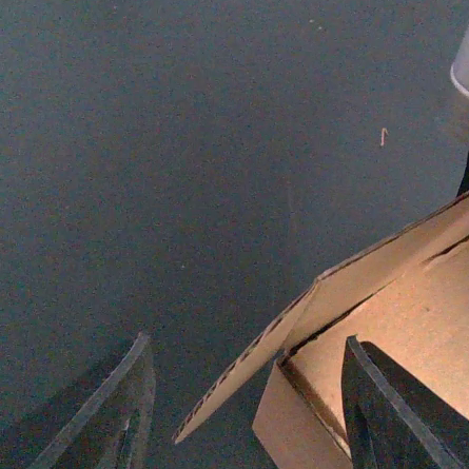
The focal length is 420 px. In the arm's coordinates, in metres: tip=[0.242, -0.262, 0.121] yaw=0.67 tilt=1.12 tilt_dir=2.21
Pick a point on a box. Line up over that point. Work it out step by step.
Box: at (468, 297)
Where the gripper would land: (234, 454)
Error right in the image: about 0.075 m
Error up in the image: about 0.034 m
Image right, in the arm's axes = (cos(yaw), sin(yaw)) = (cos(0.67), sin(0.67)) = (0.784, 0.621)
Image up, in the arm's axes = (-sin(yaw), cos(yaw)) = (-0.621, 0.784)
Move = error right * image right + error up * image up = 0.075 * (0.784, 0.621) + 0.034 * (-0.621, 0.784) = (0.038, 0.073) m
Target = tip + move = (0.242, -0.262) + (0.038, 0.073) = (0.280, -0.189) m
Length of the move = sqrt(0.038^2 + 0.073^2) = 0.082 m
Already lined up (within 0.02 m)? 0.082 >= 0.02, so no
